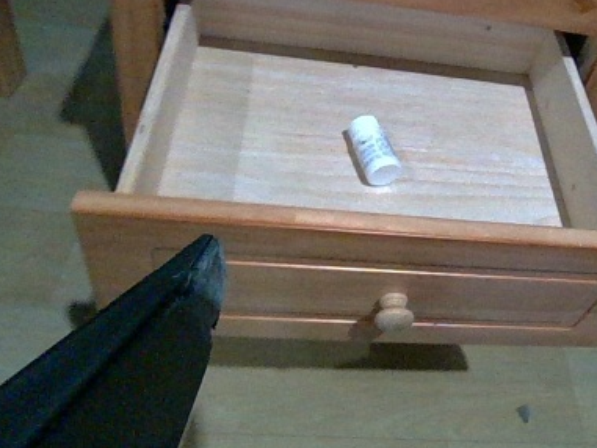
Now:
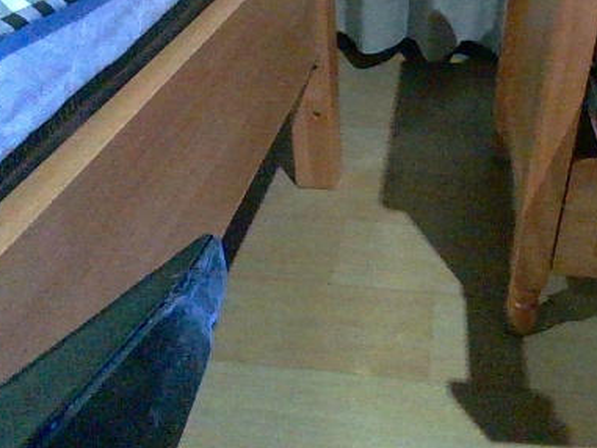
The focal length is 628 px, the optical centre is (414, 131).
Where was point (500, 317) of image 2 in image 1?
hidden
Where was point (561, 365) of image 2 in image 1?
hidden
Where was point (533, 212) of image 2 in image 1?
hidden
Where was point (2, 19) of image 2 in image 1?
out of view
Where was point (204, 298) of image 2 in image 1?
on the gripper
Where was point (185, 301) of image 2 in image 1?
on the gripper
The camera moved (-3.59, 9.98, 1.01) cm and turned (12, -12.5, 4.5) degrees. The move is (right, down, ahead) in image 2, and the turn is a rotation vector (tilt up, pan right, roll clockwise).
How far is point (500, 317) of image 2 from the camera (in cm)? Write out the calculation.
In image 1: hidden, so can't triangulate
Depth ≈ 71.3 cm
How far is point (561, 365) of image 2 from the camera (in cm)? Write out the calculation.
In image 1: hidden, so can't triangulate
Depth ≈ 65.7 cm
